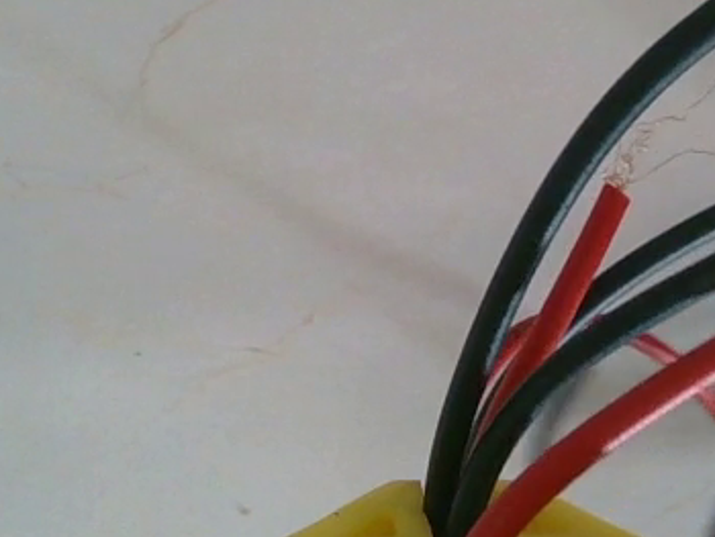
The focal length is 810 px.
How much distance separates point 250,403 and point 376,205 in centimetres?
5.2

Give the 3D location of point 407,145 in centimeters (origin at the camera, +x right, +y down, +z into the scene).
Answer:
(1.1, -2.7, 17.6)

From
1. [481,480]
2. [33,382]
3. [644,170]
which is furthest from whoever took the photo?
[33,382]

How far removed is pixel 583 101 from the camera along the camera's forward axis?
0.559 ft

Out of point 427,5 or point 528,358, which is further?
point 427,5

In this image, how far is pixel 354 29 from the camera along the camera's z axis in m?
0.18

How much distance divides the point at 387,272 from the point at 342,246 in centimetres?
1.2

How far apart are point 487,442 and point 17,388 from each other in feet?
0.46

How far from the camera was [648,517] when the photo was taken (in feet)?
0.56

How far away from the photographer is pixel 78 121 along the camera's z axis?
0.19 m

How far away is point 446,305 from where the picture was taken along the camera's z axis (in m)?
0.18

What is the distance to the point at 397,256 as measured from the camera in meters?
0.18

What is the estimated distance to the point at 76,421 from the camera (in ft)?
0.62

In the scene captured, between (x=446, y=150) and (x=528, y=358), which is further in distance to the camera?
(x=446, y=150)

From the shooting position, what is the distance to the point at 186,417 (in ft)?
0.60

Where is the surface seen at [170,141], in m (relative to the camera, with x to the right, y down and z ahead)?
(-0.041, -0.028, 0.184)

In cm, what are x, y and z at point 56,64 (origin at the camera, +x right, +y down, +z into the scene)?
(-6.8, -4.6, 18.8)

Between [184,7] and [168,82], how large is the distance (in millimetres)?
17

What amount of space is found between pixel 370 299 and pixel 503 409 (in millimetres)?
98

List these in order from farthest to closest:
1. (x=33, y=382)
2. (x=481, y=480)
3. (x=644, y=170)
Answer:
(x=33, y=382)
(x=644, y=170)
(x=481, y=480)

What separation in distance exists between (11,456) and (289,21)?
115 millimetres

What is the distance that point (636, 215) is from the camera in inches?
6.66

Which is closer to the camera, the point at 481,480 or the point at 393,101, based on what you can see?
the point at 481,480
